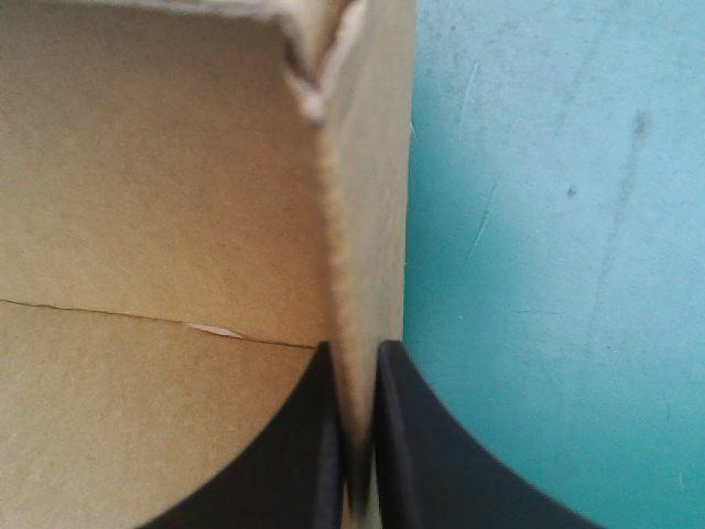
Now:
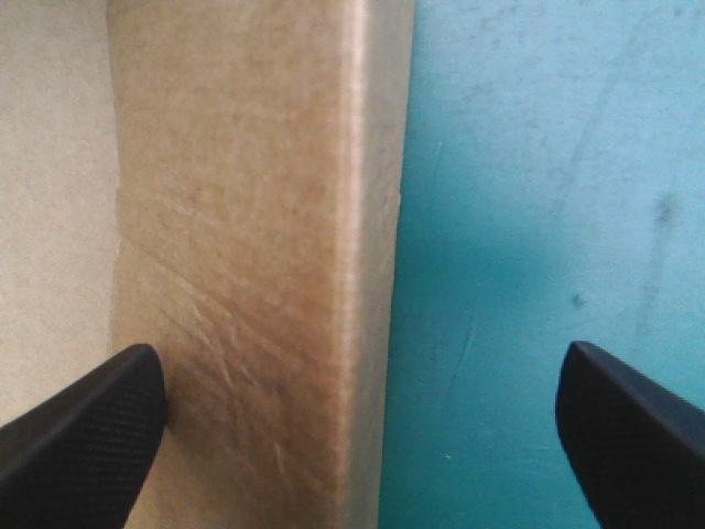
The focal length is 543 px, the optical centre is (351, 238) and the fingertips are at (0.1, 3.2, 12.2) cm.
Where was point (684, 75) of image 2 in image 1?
[659, 22]
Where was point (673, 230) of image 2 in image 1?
[645, 140]
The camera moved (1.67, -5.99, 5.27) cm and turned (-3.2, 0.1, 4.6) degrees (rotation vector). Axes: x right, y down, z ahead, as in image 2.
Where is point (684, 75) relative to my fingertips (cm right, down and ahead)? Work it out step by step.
In image 1: (659, 22)
Lens distortion: small
Without the rotation = (659, 22) rotated by (3.2, -0.1, -4.6) degrees = (646, -39)
Shift in y = -39 - 75 = -114 px
Pixels from centre = -39 - 238 = -277 px
Depth = (focal length * move down - pixels from centre * move ahead) / shift = (543 * (-5.99) - (-277) * 5.27) / (-114) = (-3252.57 - (-1459.79)) / (-114) = -1792.78 / (-114) = 15.7 cm
Right of the camera = (x - centre x) * depth / focal length = (684 - 351) * 15.7 / 543 = 9.6 cm
Down from the camera = (y - centre y) * depth / focal length = (75 - 238) * 15.7 / 543 = -4.7 cm
Offset = (right, down, depth) - fingertips = (9.6, -4.7, 15.7) - (0.1, 3.2, 12.2) = (9.5, -7.9, 3.5) cm
Is that point where the fingertips would close? no
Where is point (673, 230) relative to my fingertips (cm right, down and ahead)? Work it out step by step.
In image 1: (645, 140)
Lens distortion: small
Without the rotation = (645, 140) rotated by (3.2, -0.1, -4.6) degrees = (637, 85)
Shift in y = 85 - 230 = -145 px
Pixels from centre = 85 - 238 = -153 px
Depth = (focal length * move down - pixels from centre * move ahead) / shift = (543 * (-5.99) - (-153) * 5.27) / (-145) = (-3252.57 - (-806.31)) / (-145) = -2446.26 / (-145) = 16.9 cm
Right of the camera = (x - centre x) * depth / focal length = (673 - 351) * 16.9 / 543 = 10.0 cm
Down from the camera = (y - centre y) * depth / focal length = (230 - 238) * 16.9 / 543 = -0.2 cm
Offset = (right, down, depth) - fingertips = (10.0, -0.2, 16.9) - (0.1, 3.2, 12.2) = (9.9, -3.4, 4.7) cm
Is that point where the fingertips would close? no
